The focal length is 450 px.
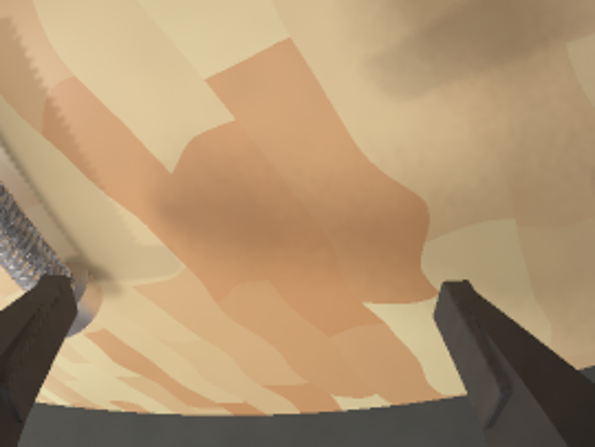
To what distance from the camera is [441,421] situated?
0.326 m

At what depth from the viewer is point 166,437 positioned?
1.527ft

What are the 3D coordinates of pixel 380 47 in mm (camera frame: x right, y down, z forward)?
(18, -36, 87)

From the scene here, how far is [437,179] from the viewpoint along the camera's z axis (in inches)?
4.30

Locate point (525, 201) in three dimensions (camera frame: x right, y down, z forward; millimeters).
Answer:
(61, -5, 110)

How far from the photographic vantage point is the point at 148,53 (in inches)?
3.73

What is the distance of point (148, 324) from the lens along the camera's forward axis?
0.192 metres

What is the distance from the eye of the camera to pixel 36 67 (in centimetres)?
10.0

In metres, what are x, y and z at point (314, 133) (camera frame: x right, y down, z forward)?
(0.004, -0.021, 0.105)

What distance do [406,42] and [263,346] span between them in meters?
0.141

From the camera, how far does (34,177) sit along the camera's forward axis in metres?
0.133

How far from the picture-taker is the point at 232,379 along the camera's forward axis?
0.723 feet

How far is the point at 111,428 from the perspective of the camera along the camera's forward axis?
0.520 meters
